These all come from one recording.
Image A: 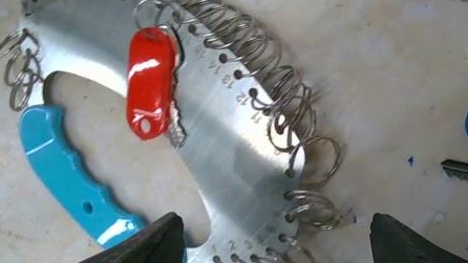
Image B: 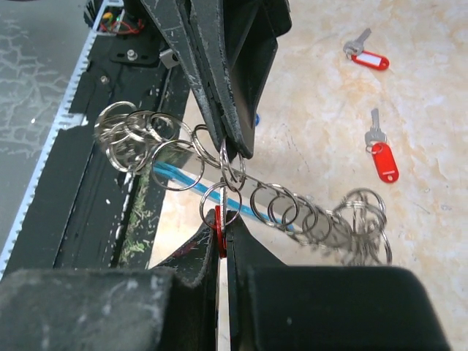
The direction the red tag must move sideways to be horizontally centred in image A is right.
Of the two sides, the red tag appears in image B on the right.
